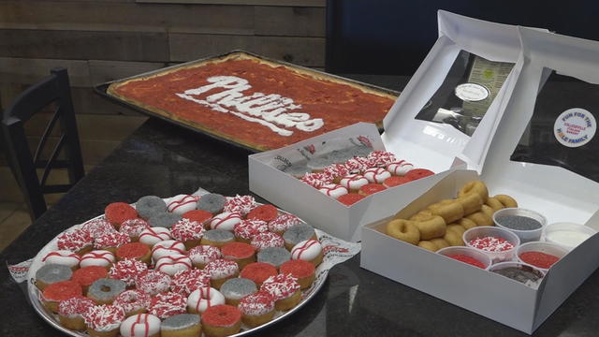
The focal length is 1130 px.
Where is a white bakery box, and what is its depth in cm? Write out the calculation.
Pixel: (399, 135)
Edges: (292, 212), (518, 43)
Size in pixels = √((518 − 292)² + (212 − 43)²) = 282 px
Real size ≈ 44.4 cm
Distance from the camera = focal length × real size ÷ size in pixels = 1130 × 44.4 ÷ 282 = 177.9 cm
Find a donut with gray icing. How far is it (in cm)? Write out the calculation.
Pixel: (180, 322)
Edges: (160, 326), (199, 317)
Size in pixels = √((199 − 160)² + (326 − 317)²) = 40 px
Real size ≈ 4.8 cm
Distance from the camera = focal length × real size ÷ size in pixels = 1130 × 4.8 ÷ 40 = 135.6 cm
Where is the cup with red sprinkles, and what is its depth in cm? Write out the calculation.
Pixel: (492, 242)
Edges: (463, 234), (516, 248)
Size in pixels = √((516 − 463)² + (248 − 234)²) = 55 px
Real size ≈ 7.2 cm
Distance from the camera = focal length × real size ÷ size in pixels = 1130 × 7.2 ÷ 55 = 147.9 cm
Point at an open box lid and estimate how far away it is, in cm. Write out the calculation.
Pixel: (441, 91)
Edges: (413, 160), (497, 23)
Size in pixels = √((497 − 413)² + (160 − 23)²) = 161 px
Real size ≈ 25.8 cm
Distance from the camera = focal length × real size ÷ size in pixels = 1130 × 25.8 ÷ 161 = 181.1 cm
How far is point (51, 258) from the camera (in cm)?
145.6
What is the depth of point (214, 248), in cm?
148.8
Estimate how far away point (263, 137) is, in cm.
187.7
